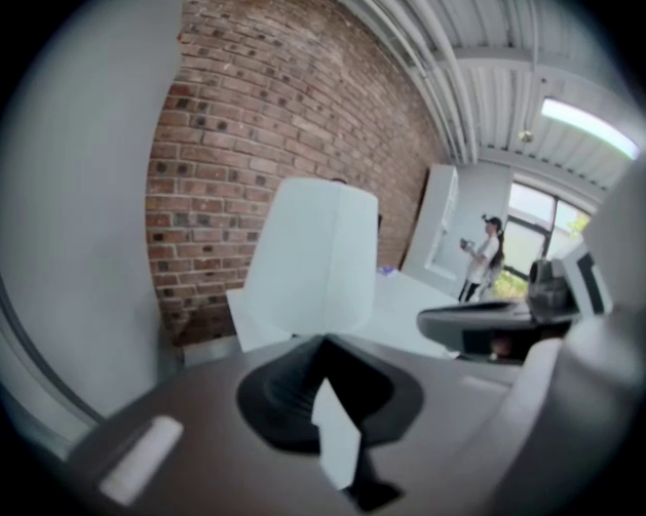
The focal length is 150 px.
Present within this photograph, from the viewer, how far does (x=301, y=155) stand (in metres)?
0.606

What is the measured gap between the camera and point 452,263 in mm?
1968

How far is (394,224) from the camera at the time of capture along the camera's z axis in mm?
1332

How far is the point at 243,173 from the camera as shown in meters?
0.502

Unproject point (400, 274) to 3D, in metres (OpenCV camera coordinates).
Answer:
(0.592, 0.126, 1.116)

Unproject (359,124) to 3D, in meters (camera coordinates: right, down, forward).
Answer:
(0.211, -0.762, 0.710)

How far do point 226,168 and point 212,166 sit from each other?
0.052m

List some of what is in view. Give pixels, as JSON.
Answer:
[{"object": "shade", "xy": [313, 266]}]

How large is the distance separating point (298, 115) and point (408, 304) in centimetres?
100.6

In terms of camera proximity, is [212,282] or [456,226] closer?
[212,282]

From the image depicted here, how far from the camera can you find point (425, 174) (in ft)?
4.686

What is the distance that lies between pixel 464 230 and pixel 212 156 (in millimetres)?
2899

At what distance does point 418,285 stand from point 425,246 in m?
0.733

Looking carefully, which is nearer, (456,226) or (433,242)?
(433,242)

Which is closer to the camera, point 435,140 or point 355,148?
point 355,148

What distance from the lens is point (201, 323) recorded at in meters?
0.588

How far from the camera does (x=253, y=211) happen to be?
0.581m

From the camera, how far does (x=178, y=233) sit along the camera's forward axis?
43.1cm
